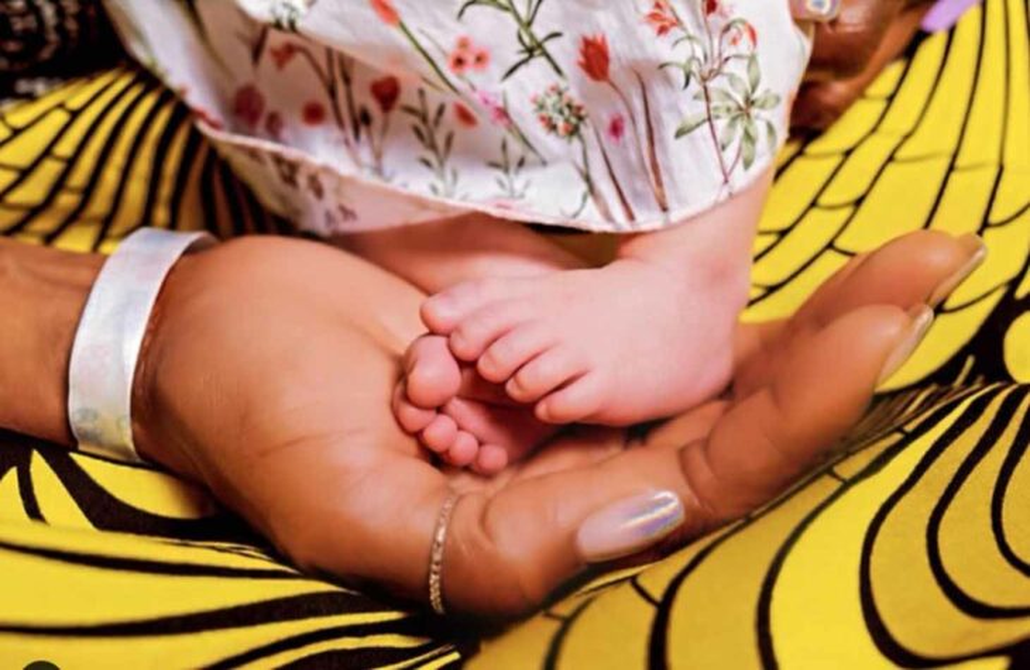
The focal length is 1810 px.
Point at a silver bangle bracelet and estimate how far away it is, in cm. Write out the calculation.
Pixel: (119, 339)
Endpoints: (85, 449), (153, 229)
Size in pixels = sqrt((153 - 85)^2 + (449 - 229)^2) = 230 px
Real size ≈ 5.6 cm
Depth = focal length * real size / size in pixels = 1810 * 5.6 / 230 = 44.1 cm
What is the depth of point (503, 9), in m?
0.440
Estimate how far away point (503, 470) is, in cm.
42.4
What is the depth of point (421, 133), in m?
0.469
